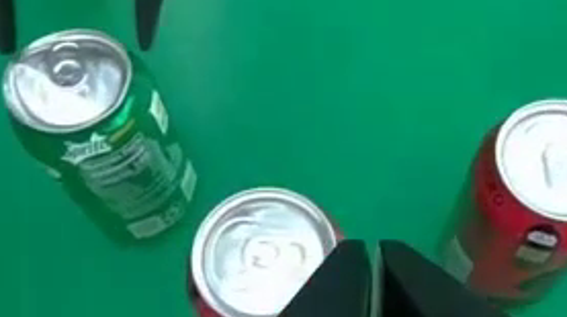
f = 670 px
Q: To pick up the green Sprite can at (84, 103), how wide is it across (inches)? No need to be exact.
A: 2 inches or so.
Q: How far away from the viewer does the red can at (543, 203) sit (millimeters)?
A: It's about 256 millimeters away.
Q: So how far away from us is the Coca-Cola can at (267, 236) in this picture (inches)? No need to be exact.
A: That's 10 inches.
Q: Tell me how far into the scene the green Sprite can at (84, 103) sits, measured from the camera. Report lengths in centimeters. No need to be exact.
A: Approximately 28 centimeters.
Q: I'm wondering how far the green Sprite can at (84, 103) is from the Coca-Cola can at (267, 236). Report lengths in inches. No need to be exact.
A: About 4 inches.
